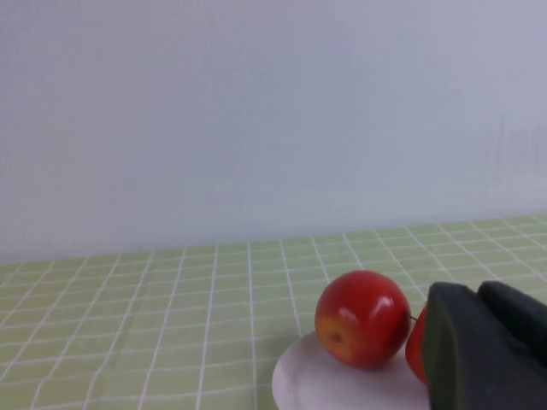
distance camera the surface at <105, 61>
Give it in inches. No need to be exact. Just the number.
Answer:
26
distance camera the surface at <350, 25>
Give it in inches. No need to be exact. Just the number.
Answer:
27
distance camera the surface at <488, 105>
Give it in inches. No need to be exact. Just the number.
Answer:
29
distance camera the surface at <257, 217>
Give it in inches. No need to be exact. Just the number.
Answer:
30
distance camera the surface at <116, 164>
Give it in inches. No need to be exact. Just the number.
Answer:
29
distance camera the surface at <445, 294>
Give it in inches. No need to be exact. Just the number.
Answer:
4
